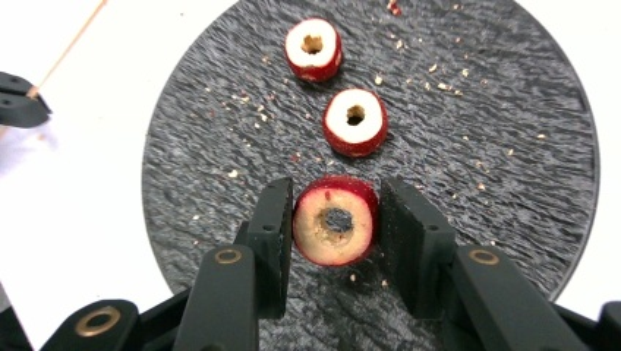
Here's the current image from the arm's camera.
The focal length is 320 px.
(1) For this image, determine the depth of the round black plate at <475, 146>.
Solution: 14.5 cm.
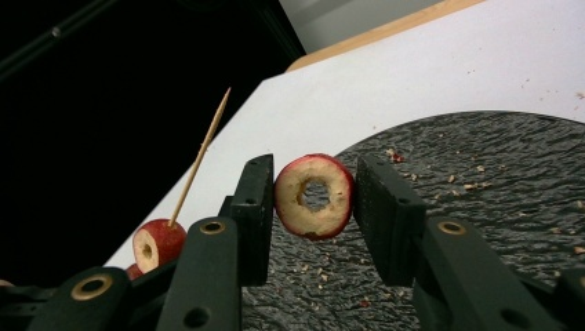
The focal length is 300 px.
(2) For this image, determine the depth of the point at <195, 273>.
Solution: 5.6 cm.
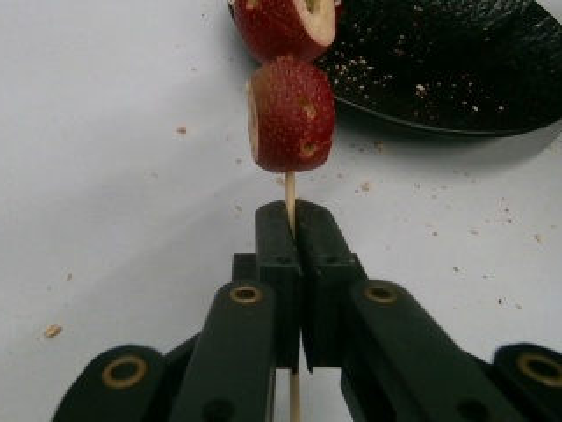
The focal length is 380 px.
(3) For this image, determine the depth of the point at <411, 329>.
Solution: 6.2 cm.
